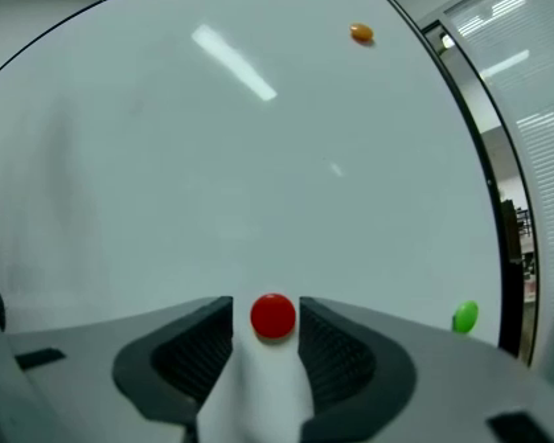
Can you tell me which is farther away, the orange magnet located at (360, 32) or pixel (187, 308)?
the orange magnet located at (360, 32)
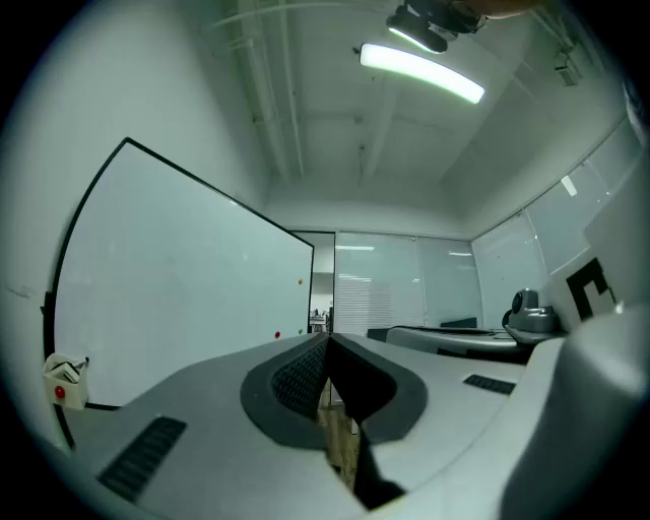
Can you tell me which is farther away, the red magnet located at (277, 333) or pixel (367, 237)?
pixel (367, 237)
